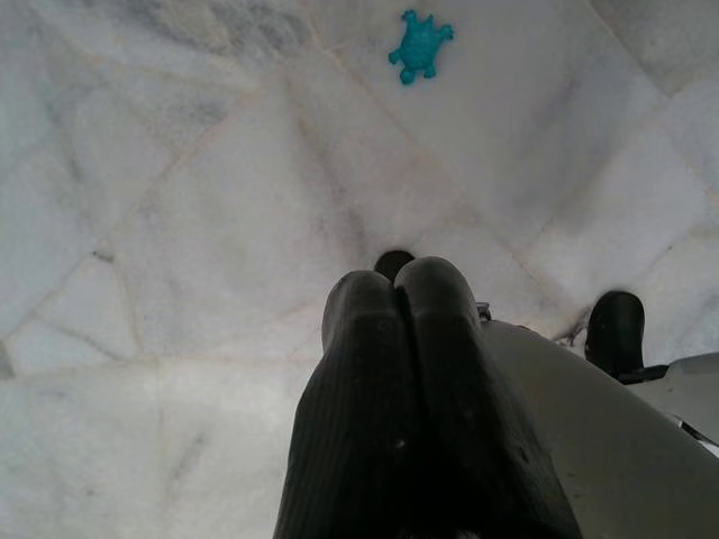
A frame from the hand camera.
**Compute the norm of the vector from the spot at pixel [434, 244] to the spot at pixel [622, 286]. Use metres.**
0.266 m.

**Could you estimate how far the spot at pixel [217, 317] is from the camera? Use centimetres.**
64.4 cm.

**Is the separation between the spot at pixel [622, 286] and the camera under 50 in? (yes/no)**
Yes.

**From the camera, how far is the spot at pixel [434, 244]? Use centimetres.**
62.4 cm.

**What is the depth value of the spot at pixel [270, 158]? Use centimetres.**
61.9 cm.

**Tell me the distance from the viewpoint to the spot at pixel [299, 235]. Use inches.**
24.7 in.

